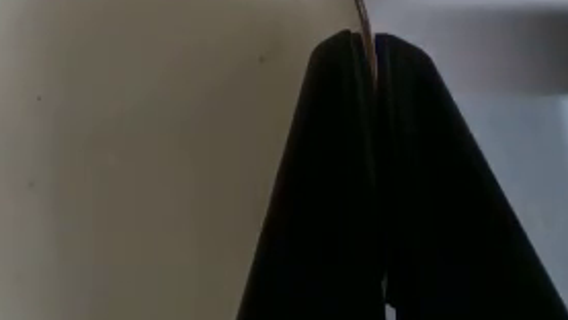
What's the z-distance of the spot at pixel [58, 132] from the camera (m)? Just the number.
0.172
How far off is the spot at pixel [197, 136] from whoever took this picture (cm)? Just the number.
16.2
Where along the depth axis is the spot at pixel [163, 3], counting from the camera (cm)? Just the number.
16.4
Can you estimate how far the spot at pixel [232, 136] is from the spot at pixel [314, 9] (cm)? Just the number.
3.5
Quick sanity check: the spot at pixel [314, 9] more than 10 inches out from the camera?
Nope
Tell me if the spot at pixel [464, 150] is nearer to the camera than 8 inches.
Yep
